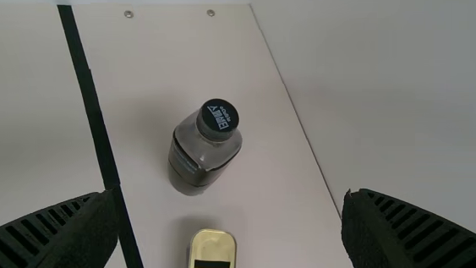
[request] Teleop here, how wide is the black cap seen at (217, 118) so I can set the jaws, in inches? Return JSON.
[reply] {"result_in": 1.5}
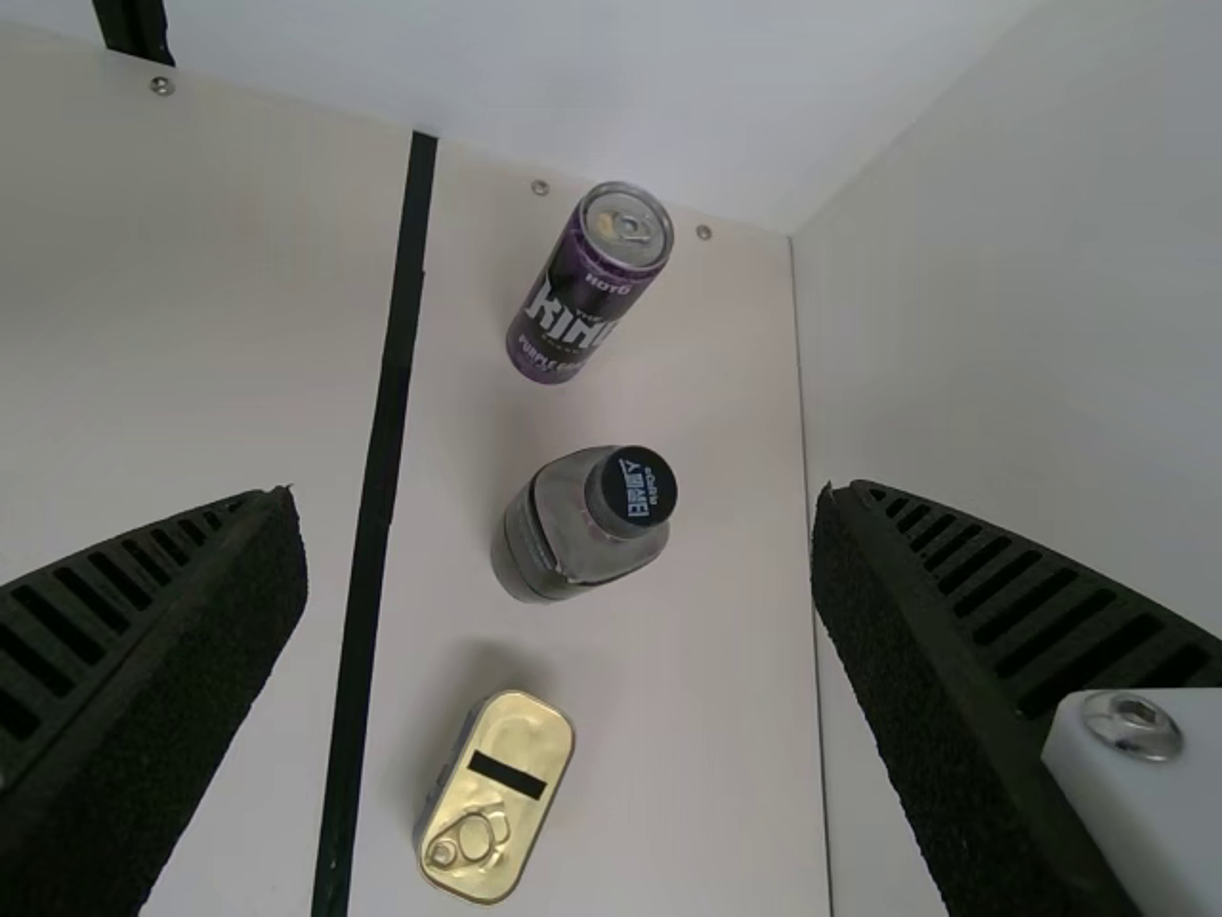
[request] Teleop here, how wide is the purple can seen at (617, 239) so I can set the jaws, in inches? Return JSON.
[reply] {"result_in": 2.0}
